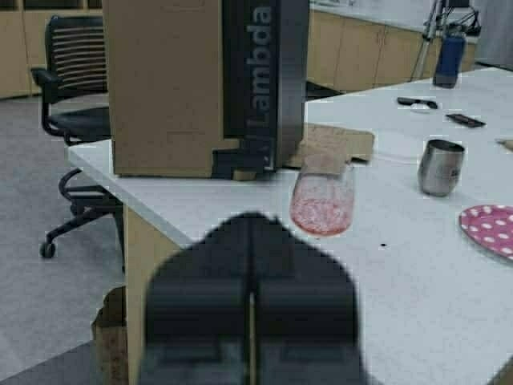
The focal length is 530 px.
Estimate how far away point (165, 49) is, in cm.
95.1
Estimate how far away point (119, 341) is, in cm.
145.3
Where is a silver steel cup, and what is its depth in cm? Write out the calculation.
Location: (442, 160)
Endpoints: (434, 195), (446, 141)
Size in the image = sqrt((446 - 434)^2 + (195 - 141)^2) = 55 px
True size ≈ 11.7 cm
Depth = focal length * true size / size in the image = 530 * 11.7 / 55 = 112.7 cm
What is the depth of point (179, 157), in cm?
102.6
